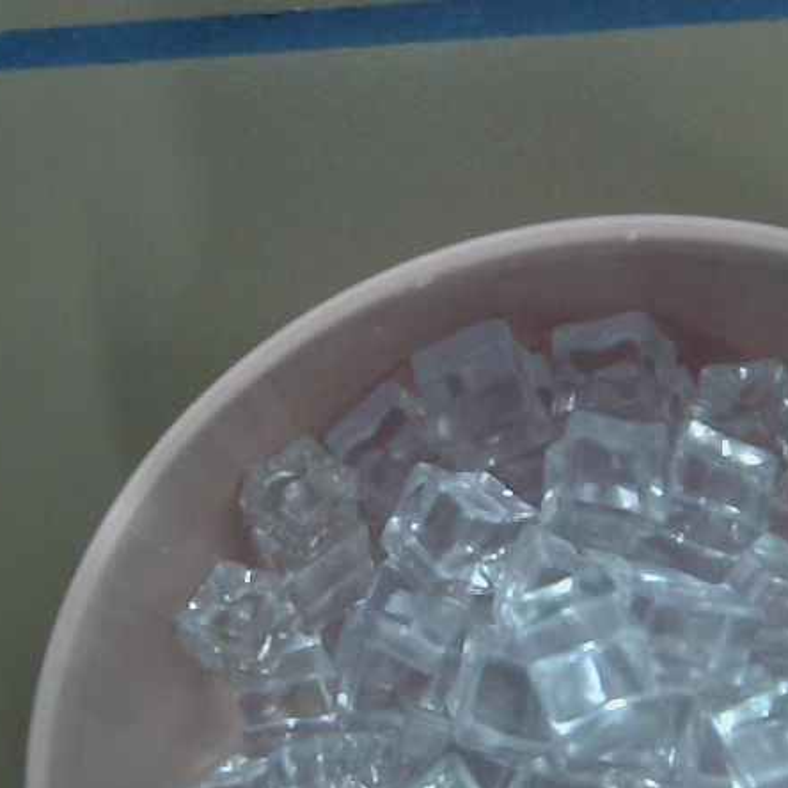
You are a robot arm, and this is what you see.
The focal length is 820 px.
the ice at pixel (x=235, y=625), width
0.022 metres
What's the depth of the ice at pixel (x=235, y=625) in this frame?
0.180 metres
